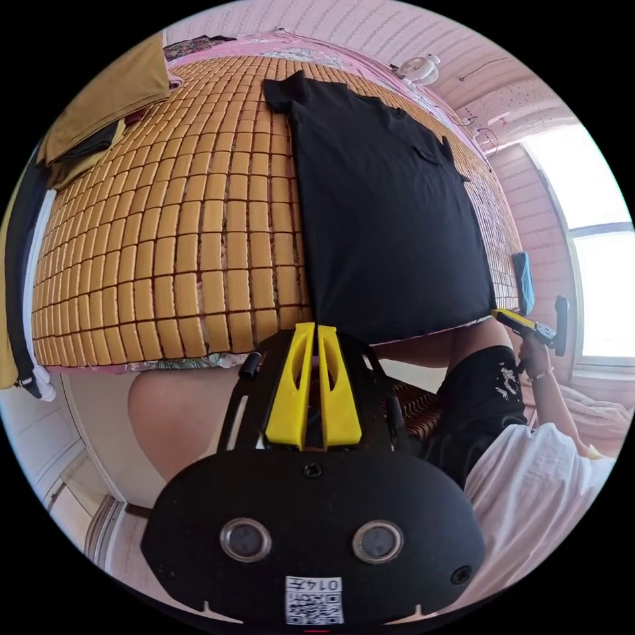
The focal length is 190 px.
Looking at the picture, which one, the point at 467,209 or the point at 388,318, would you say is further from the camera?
the point at 467,209

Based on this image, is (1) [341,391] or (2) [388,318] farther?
(2) [388,318]

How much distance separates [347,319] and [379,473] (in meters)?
0.150

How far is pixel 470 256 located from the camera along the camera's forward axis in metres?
0.289

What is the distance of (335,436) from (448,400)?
352 millimetres

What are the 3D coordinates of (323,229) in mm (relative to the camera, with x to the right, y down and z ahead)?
(3, -95, 175)

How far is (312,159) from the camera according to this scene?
0.169 m

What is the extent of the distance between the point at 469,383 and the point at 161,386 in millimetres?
478

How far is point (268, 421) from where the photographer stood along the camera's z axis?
2.52 inches

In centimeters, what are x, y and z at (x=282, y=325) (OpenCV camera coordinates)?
(-3.4, 0.1, 16.4)

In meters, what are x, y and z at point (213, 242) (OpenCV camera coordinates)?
(-0.093, -0.071, 0.139)

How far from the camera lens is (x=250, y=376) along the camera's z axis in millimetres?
81

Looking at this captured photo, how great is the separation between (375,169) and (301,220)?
157 millimetres

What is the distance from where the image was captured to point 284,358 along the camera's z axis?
0.300 feet

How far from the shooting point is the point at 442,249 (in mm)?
251

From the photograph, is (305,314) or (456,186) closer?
(305,314)

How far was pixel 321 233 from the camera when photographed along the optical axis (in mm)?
174

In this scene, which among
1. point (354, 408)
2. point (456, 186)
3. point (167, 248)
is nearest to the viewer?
point (354, 408)

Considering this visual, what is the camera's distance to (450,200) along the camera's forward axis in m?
0.275

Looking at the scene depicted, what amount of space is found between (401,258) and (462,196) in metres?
0.326

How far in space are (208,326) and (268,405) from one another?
0.352 feet

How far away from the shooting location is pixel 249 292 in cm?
15.2

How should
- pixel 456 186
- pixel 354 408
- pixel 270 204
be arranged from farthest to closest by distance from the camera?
1. pixel 456 186
2. pixel 270 204
3. pixel 354 408
